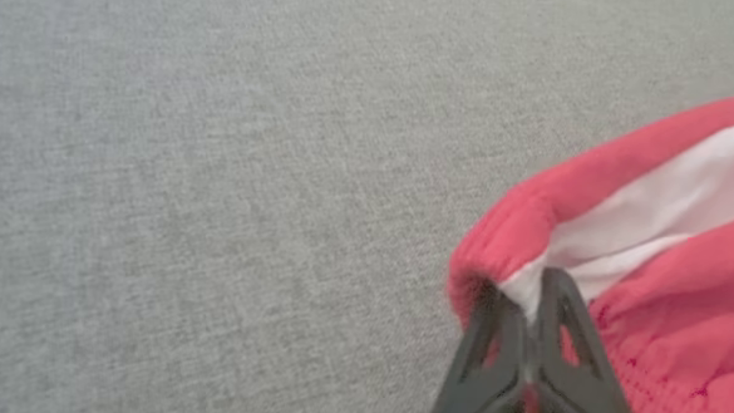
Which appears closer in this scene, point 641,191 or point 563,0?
point 641,191

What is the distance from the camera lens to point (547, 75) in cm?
23.0

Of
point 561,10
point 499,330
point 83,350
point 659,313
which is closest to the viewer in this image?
point 499,330

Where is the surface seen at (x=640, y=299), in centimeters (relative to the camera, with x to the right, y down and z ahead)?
(5.6, 1.9, 11.9)

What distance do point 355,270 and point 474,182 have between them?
0.049 m

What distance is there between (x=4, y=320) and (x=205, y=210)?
4.8 centimetres

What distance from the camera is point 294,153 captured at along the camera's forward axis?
187 mm

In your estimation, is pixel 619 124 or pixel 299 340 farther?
pixel 619 124

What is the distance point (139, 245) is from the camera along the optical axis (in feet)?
0.533

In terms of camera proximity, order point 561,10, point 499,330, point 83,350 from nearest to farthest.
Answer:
point 499,330 < point 83,350 < point 561,10

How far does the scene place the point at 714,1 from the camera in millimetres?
312

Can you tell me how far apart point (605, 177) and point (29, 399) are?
0.123m

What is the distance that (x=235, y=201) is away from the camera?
6.84 inches

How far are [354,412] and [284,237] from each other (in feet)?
0.166

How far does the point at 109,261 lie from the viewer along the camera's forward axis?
15.9 centimetres

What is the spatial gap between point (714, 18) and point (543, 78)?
0.138 m

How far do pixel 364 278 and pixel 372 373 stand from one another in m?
0.026

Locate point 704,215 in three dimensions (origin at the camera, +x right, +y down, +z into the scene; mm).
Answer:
(79, 2, 132)

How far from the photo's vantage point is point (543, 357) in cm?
8.0

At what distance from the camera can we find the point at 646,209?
0.412 ft

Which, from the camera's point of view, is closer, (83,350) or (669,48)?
(83,350)

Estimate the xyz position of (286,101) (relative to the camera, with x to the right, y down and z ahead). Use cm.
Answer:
(-2.3, -3.3, 20.4)

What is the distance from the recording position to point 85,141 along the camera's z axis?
185mm
